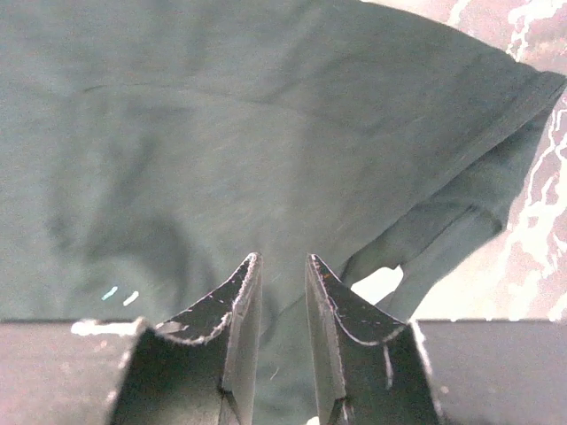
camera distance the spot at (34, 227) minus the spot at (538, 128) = 6.0 cm
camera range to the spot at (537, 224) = 21.7 cm
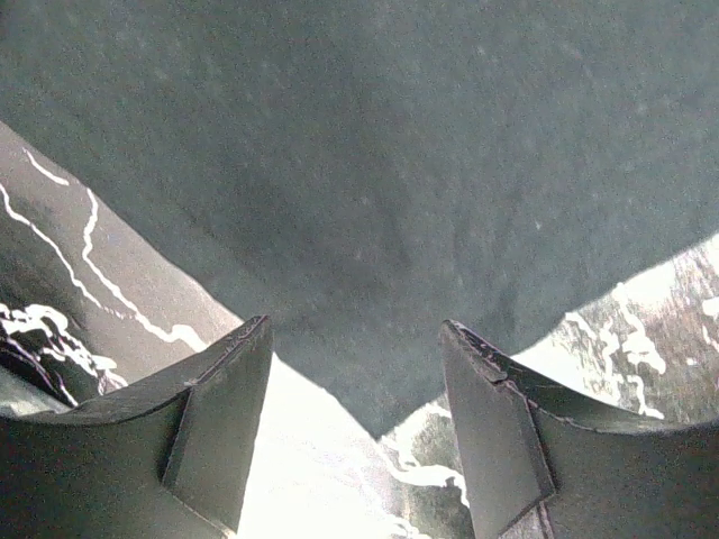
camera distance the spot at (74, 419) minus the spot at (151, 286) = -12.3 cm
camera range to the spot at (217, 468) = 9.7 cm
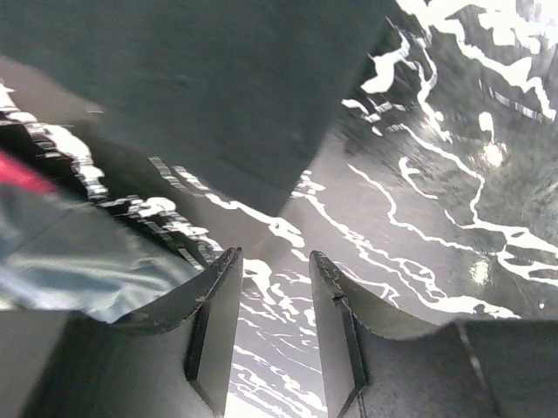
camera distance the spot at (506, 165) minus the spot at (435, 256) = -4.4 cm
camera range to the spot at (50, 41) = 17.8 cm
